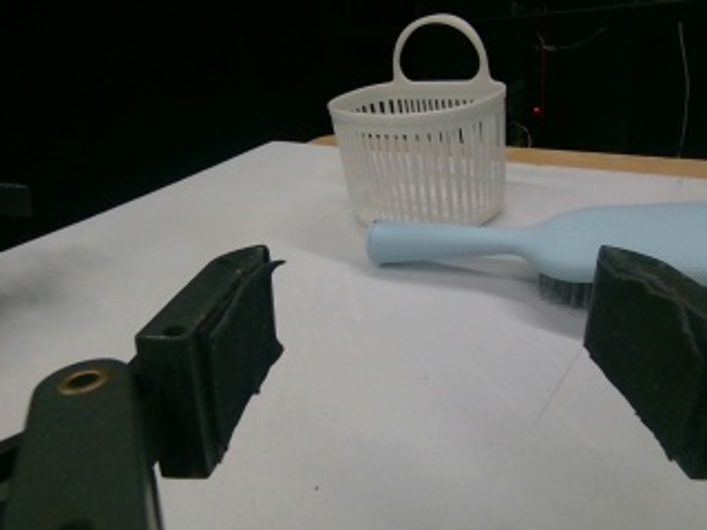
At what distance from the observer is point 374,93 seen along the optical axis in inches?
15.97

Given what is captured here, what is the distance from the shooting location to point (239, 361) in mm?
83

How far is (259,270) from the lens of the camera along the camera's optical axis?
0.092 meters

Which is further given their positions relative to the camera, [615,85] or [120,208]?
[615,85]

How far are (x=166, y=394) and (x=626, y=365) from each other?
79 mm

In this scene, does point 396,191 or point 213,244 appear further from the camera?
point 213,244

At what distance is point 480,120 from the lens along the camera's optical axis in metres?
0.303

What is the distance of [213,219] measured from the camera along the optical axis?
46.2 centimetres

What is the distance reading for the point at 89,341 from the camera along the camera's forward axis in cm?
31.7

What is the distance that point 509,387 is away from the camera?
0.696 feet

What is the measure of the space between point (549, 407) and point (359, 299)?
0.135 meters

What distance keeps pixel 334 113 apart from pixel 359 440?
0.230 meters

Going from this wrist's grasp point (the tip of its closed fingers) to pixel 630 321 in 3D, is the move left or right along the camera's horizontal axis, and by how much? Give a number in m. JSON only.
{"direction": "right", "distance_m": 0.033}

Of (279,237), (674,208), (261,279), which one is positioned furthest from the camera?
(279,237)

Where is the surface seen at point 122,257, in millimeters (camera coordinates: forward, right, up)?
(424, -195, 7)

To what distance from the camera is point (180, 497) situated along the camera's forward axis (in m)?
0.199

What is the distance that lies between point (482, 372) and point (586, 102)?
1655 millimetres

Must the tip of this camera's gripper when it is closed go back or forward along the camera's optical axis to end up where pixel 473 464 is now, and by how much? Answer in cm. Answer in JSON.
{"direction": "forward", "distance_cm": 7.2}

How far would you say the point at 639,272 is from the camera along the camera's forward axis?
3.33 inches

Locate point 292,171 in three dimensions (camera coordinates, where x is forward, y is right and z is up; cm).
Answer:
(55.2, -6.8, 10.7)

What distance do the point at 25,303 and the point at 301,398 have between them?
0.877 feet

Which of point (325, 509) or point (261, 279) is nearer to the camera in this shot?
point (261, 279)

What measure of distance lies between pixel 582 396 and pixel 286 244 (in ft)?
0.832

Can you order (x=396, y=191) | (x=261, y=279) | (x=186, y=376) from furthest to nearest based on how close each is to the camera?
(x=396, y=191)
(x=261, y=279)
(x=186, y=376)

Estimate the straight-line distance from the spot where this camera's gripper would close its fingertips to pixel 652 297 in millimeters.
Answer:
47

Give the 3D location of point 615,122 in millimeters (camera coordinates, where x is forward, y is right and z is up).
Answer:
(1500, 856, 467)

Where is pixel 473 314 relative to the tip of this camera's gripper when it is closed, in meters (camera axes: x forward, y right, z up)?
(0.152, 0.049, -0.021)
